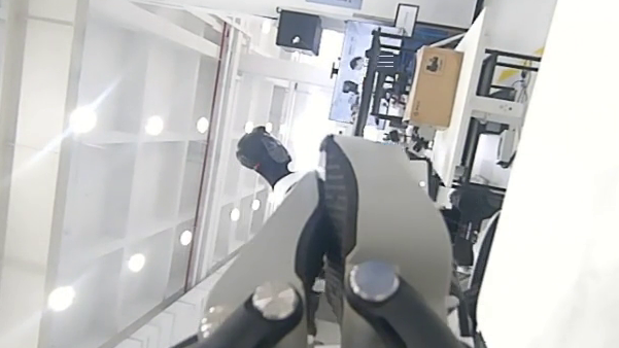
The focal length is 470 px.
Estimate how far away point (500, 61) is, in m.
2.252
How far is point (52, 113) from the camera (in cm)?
352.7
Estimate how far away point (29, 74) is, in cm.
352.1
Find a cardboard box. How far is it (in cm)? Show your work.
Pixel: (431, 102)
Endpoints: (426, 125), (441, 48)
Size in pixels = sqrt((441 - 426)**2 + (125 - 48)**2) = 78 px
Actual size ~ 27.6 cm
Depth = focal length * actual size / size in pixels = 470 * 27.6 / 78 = 166.3 cm
